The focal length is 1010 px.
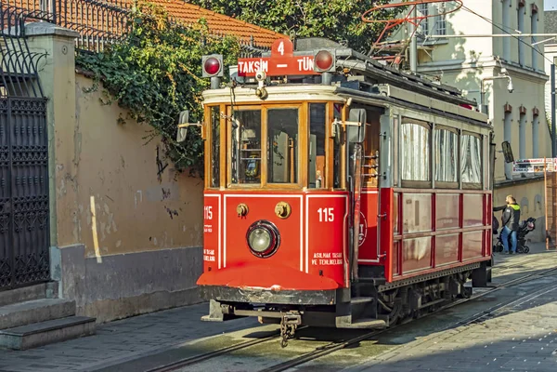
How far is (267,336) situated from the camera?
43.7ft

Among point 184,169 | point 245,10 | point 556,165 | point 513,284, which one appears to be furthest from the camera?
point 556,165

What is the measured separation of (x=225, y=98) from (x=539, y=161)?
23564 millimetres

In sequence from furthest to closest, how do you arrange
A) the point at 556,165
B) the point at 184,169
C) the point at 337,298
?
the point at 556,165 → the point at 184,169 → the point at 337,298

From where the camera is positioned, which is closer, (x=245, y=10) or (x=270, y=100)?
(x=270, y=100)

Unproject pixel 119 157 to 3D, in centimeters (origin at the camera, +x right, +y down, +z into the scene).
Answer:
(-236, -42, 1502)

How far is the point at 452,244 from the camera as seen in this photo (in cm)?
1534

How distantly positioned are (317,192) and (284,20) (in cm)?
1596

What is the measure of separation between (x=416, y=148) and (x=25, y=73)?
524 centimetres

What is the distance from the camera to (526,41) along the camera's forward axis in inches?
1561

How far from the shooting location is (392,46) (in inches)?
1214

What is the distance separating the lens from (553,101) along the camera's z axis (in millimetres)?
40438

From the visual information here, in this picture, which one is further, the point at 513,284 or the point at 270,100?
the point at 513,284

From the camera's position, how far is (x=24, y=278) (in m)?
12.8

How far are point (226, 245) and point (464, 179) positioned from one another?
528 centimetres

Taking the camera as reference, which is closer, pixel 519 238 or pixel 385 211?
pixel 385 211

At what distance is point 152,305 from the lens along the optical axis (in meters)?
15.6

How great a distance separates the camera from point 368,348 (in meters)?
12.7

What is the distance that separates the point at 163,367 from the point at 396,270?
11.4 ft

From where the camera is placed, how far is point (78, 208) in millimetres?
13867

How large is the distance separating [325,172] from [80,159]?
4.03 meters

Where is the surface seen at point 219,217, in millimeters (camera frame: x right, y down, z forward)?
(-706, 372, 12117)

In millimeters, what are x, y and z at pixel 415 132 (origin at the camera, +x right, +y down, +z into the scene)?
(1834, -715, 13555)
